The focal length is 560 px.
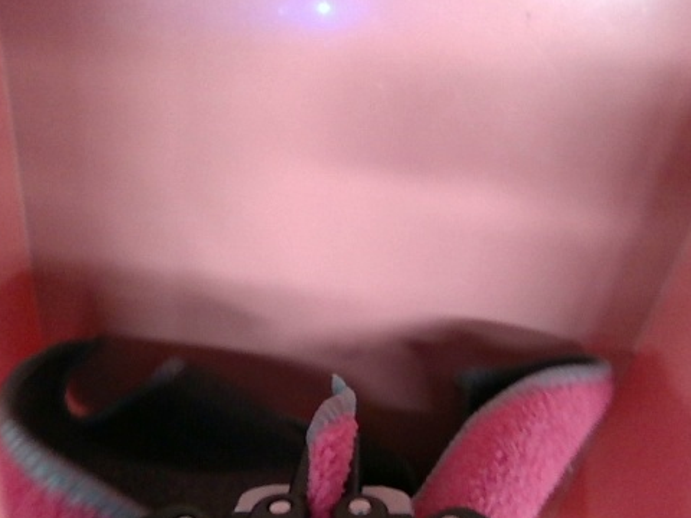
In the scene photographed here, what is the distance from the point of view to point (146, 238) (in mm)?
182

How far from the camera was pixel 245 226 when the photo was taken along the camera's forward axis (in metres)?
0.180

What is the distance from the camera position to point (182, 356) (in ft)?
0.671

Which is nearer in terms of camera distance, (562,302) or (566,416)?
(566,416)

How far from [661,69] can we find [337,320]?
0.129 metres

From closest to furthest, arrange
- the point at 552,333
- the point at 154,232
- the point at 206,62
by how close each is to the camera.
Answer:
the point at 206,62 < the point at 154,232 < the point at 552,333

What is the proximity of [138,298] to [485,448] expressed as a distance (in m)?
0.123

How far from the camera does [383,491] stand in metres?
0.127

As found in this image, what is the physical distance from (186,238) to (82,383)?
7.5 cm

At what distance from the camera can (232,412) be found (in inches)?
7.95

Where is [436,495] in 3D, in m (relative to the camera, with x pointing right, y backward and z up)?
(0.024, -0.142, -0.061)

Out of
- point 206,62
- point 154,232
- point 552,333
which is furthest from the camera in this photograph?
point 552,333

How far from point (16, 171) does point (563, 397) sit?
0.182 meters

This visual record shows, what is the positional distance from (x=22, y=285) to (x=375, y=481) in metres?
0.134

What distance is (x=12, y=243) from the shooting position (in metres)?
0.176

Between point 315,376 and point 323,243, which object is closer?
point 323,243

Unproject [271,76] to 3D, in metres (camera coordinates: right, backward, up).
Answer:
(-0.021, -0.159, 0.051)

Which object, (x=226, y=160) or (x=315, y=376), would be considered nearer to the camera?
(x=226, y=160)

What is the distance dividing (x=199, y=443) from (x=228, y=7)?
0.461 ft

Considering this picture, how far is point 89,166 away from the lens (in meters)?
0.171

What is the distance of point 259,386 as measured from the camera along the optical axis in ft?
0.693

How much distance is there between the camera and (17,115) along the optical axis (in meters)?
0.164

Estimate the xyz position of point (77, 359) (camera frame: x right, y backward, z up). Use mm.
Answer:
(-93, -198, -35)
